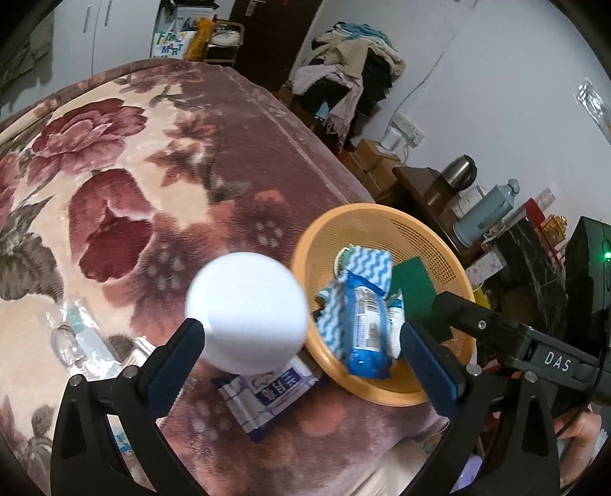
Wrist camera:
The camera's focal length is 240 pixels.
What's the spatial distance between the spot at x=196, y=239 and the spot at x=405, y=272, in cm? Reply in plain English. Measured in 3D, the distance from the spot at x=196, y=239 to the spot at x=405, y=272 is 32.7 cm.
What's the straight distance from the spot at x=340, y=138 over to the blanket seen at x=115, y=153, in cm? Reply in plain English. Between the spot at x=340, y=138 and the blanket seen at x=115, y=153, the distance is 131.6 cm.
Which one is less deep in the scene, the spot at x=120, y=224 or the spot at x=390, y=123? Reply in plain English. Comparing the spot at x=120, y=224 and the spot at x=390, y=123, the smaller distance from the camera belongs to the spot at x=120, y=224.
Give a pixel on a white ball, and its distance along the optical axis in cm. x=247, y=311, 16.5 cm
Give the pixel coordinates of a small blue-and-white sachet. x=267, y=397
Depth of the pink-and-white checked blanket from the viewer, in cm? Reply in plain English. I can't tell, because I don't see any pink-and-white checked blanket.
